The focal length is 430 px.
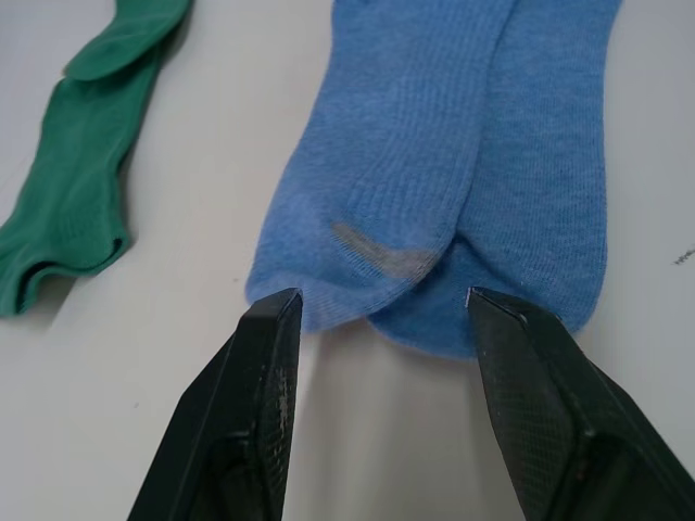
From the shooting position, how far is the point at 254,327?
2.91 inches

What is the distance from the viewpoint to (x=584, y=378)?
6.2cm

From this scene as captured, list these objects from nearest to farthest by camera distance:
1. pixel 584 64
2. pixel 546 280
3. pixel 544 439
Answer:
1. pixel 544 439
2. pixel 546 280
3. pixel 584 64

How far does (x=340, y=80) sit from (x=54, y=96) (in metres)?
0.23

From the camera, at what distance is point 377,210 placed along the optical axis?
0.12m

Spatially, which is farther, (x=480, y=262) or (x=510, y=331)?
(x=480, y=262)

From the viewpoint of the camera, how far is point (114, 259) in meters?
0.20

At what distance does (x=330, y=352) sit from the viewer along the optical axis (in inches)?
5.31

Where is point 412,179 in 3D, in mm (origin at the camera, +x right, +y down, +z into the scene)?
(19, -23, 125)

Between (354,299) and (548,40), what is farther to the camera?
(548,40)

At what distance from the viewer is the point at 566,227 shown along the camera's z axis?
0.385 ft

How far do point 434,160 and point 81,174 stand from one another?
0.20 meters

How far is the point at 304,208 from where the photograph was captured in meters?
0.13

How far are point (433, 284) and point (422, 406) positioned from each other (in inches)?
1.31

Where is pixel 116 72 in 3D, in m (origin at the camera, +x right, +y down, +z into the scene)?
(-0.146, -0.119, 0.271)

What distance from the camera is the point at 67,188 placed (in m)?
0.23

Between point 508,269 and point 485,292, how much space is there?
1.03 inches

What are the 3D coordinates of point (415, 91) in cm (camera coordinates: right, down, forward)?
(2.5, -6.0, 15.4)

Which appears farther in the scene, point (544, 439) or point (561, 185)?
point (561, 185)

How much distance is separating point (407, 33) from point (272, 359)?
0.505ft

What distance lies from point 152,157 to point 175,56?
99mm

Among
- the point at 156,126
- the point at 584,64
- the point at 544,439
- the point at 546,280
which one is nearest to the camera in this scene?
the point at 544,439

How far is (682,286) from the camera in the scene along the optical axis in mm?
107
